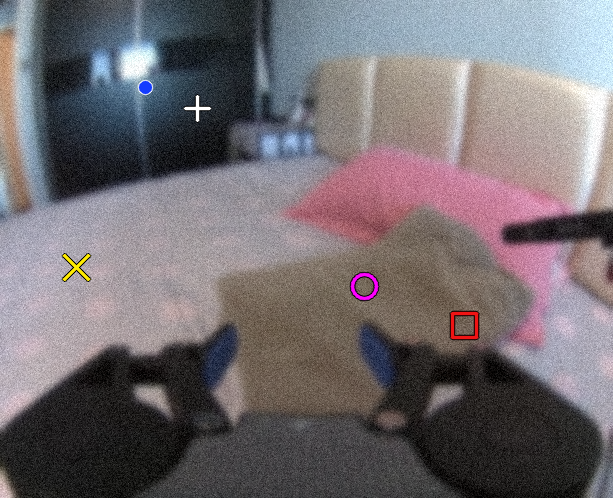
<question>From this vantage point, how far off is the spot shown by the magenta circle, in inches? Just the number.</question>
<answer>19.1</answer>
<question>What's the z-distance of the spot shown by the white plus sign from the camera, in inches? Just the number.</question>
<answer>79.6</answer>
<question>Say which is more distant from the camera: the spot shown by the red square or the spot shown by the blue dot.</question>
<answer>spot shown by the blue dot</answer>
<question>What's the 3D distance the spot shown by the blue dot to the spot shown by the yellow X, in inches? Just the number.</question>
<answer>68.0</answer>
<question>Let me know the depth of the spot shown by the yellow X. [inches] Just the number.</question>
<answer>25.1</answer>
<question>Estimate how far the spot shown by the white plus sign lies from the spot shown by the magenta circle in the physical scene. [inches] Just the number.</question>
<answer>82.1</answer>
